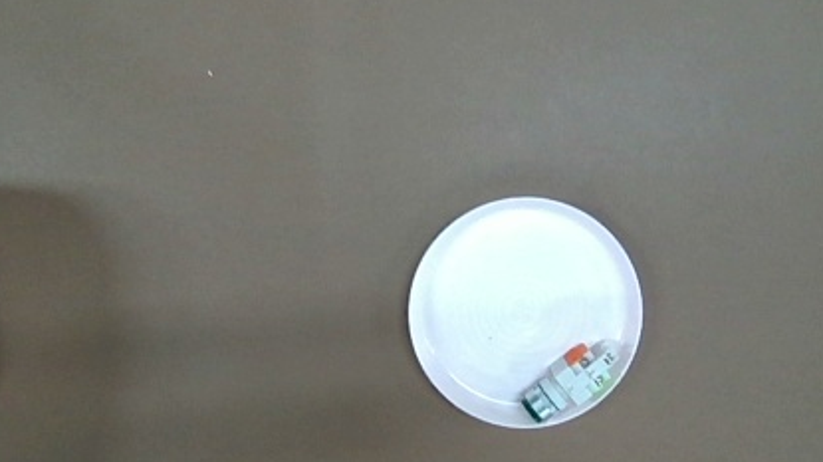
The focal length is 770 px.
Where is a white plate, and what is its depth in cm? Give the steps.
Location: (526, 278)
Opposite edges: (409, 313), (641, 313)
Span in pixels = 641 − 409 = 232 px
Real span ≈ 18.5 cm
Depth = focal length × real span ÷ span in pixels = 770 × 18.5 ÷ 232 = 61.4 cm
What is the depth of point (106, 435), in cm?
65.2
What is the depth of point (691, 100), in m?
0.606
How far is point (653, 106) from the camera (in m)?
0.608
